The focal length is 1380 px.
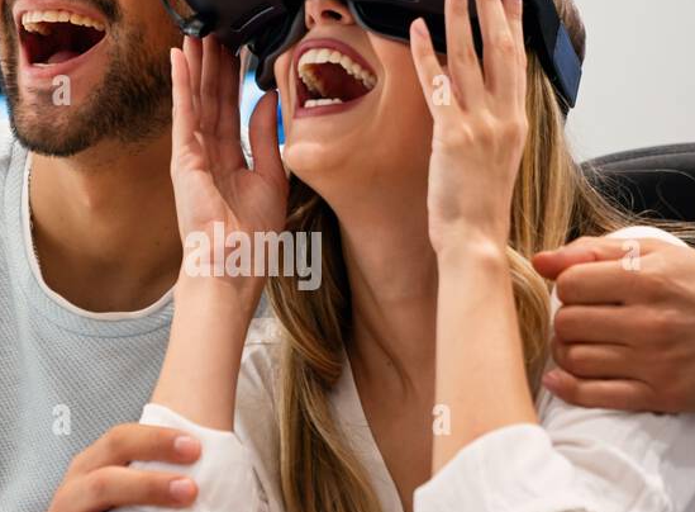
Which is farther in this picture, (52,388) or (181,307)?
(52,388)

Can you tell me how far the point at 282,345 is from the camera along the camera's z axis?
1.11m

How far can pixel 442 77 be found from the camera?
0.95 meters

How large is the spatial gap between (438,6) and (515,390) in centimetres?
28

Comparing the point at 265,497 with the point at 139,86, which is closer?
the point at 265,497

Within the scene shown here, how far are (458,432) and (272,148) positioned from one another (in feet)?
1.13

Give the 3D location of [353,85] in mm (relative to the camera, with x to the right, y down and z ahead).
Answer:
(4, -129, 1056)

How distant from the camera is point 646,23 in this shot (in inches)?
114

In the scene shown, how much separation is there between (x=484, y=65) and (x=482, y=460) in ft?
0.94

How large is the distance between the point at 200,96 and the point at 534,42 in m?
0.27

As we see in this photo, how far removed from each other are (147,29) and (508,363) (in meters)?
0.66

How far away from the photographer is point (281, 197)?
1105 millimetres

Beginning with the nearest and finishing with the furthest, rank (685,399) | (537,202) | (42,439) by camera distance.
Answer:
1. (685,399)
2. (537,202)
3. (42,439)

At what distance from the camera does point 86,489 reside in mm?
932

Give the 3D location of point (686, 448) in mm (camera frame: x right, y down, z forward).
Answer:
(224, 127, 924)

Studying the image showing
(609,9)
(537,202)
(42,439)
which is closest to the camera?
(537,202)

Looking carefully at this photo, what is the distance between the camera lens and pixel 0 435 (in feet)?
4.39

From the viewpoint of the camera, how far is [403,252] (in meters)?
1.07

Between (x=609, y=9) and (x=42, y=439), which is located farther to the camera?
(x=609, y=9)

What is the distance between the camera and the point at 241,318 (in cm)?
101

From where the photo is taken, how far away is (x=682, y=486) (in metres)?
0.90

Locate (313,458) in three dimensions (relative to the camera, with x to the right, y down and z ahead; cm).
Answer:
(-3, 15, 103)

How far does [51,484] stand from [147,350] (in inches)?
6.3
